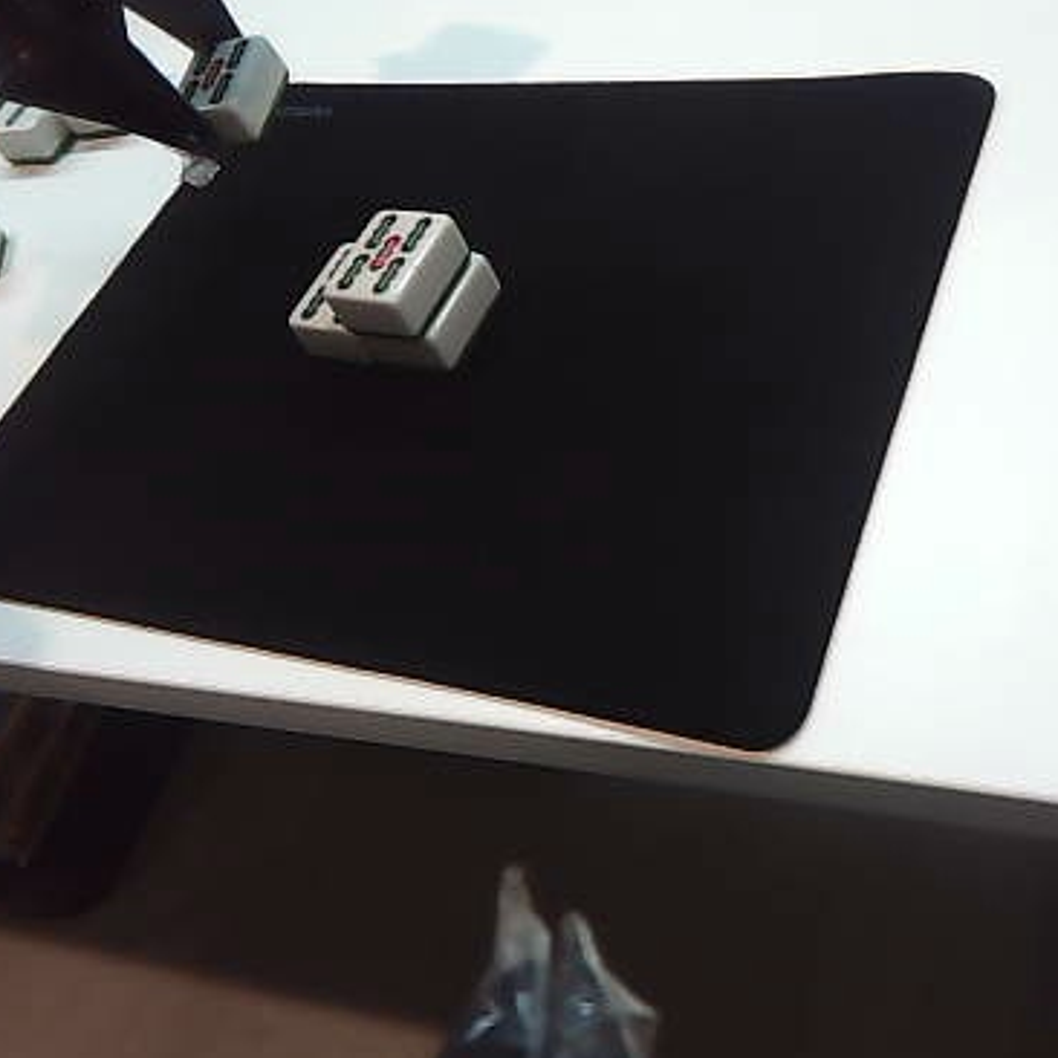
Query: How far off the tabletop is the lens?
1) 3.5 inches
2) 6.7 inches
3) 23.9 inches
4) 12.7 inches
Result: 4
